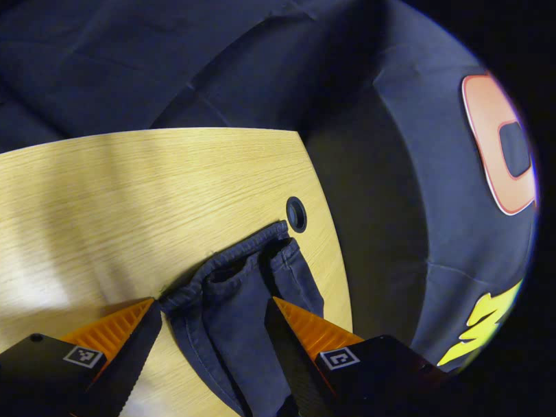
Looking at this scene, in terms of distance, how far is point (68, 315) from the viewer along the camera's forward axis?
2.72 inches

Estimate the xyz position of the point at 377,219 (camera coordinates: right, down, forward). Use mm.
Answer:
(193, 20, 390)

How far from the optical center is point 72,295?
76 millimetres

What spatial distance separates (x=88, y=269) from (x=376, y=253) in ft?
1.482

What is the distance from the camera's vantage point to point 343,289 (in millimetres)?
438

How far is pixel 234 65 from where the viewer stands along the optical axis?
335mm

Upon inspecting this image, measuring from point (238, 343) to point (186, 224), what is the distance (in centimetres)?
13.1

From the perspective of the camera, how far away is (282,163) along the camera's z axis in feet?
1.100

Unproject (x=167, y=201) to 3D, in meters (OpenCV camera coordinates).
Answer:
(-0.085, -0.006, 0.155)

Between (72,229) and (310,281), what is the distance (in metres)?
0.223

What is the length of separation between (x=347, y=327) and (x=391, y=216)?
32.4 cm

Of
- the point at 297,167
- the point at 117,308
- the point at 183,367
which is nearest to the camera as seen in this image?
the point at 117,308

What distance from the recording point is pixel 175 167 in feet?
0.558

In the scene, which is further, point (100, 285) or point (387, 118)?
point (387, 118)

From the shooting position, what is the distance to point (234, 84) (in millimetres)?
374

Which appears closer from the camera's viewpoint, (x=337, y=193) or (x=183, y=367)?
(x=183, y=367)

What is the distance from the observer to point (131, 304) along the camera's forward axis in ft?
0.356
